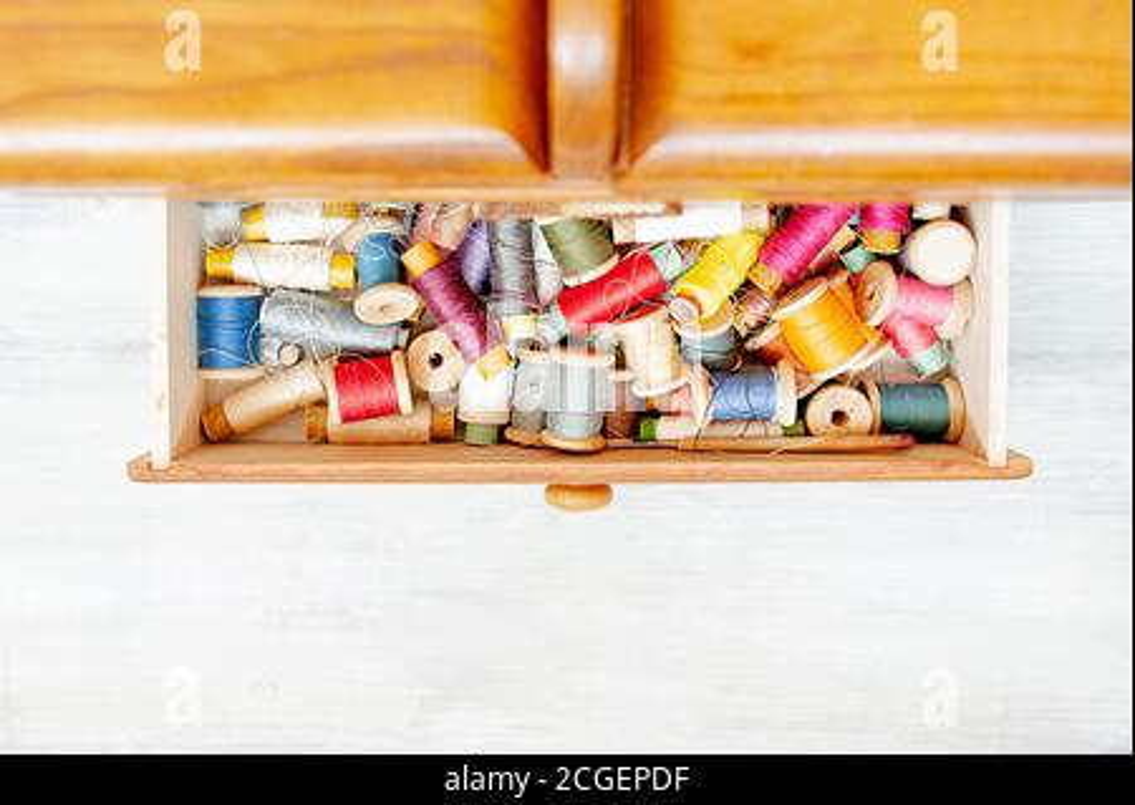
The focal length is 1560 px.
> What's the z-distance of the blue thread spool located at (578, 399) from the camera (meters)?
approximately 0.611 m
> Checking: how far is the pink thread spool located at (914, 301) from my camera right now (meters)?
approximately 0.623 m
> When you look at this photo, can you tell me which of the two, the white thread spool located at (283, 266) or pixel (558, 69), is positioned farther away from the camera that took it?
the white thread spool located at (283, 266)
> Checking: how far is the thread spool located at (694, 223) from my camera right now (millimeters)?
approximately 604 mm
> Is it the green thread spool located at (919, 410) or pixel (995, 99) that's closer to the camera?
pixel (995, 99)
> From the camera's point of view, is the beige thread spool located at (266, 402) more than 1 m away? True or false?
false
